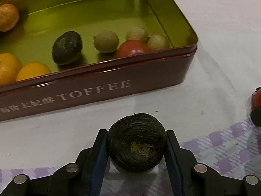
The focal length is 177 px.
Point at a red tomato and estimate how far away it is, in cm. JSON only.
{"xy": [133, 48], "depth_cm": 15.7}
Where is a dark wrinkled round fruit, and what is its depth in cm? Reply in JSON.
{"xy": [137, 140], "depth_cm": 10.5}
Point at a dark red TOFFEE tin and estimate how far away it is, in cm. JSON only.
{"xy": [83, 95], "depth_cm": 14.2}
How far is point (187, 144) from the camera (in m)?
0.141
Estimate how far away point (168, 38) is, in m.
0.201
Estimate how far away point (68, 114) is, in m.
0.151
